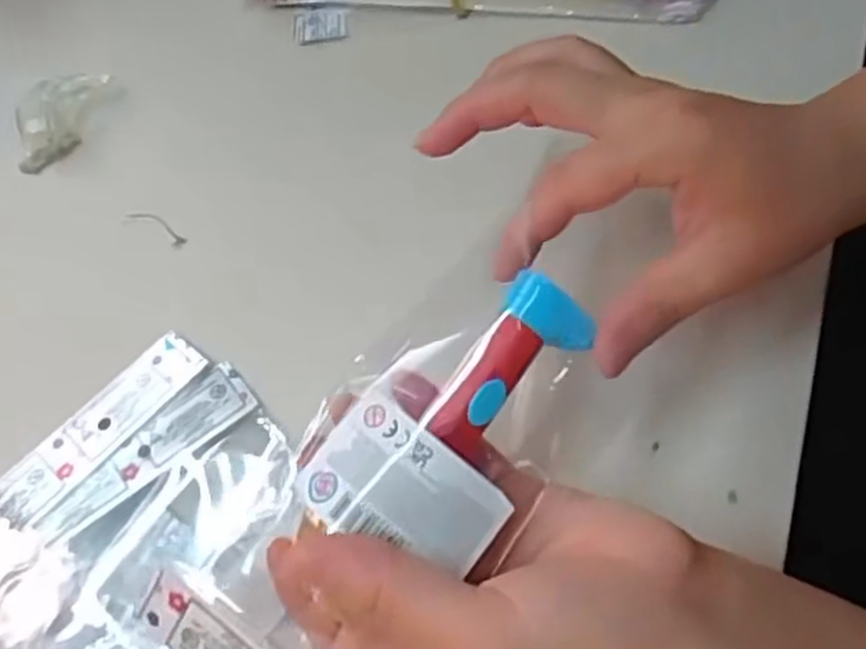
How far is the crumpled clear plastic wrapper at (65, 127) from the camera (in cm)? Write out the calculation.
Edges: (108, 74), (24, 173)
True size ≈ 7.0 cm
Apparent size = √((108 - 24)² + (173 - 74)²) = 130 px
Focal length ≈ 800 px
Depth = focal length · true size / apparent size = 800 · 7.0 / 130 = 43.1 cm
